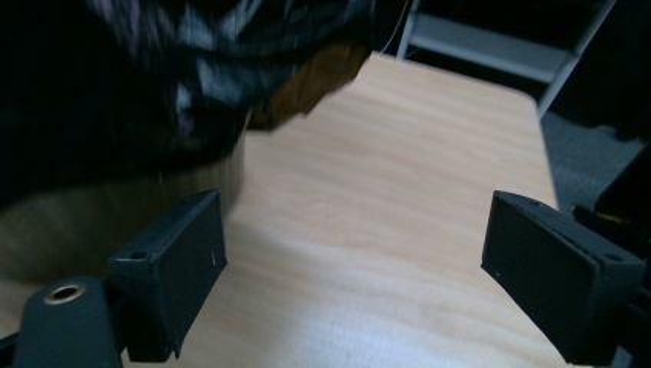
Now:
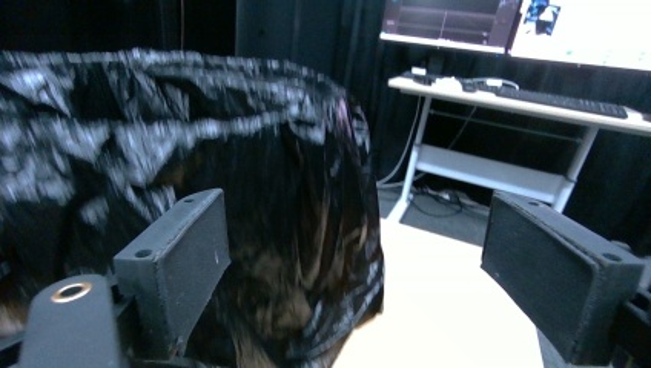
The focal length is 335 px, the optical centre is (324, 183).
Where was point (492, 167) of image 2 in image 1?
[492, 41]
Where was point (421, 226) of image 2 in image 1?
hidden
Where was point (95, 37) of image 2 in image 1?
out of view
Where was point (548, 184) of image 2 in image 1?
[551, 61]
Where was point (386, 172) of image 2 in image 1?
[375, 49]
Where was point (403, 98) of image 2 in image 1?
out of view
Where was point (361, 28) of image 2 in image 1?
out of view
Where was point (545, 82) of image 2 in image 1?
out of view
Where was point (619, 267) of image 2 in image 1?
on the gripper
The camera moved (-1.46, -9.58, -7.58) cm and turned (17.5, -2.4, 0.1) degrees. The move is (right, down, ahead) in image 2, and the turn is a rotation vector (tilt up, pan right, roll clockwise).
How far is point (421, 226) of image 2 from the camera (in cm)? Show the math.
In image 1: hidden, so can't triangulate
Depth by eye ≈ 177.7 cm
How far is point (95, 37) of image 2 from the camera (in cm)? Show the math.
In image 1: out of view, so can't triangulate
Depth by eye ≈ 134.1 cm
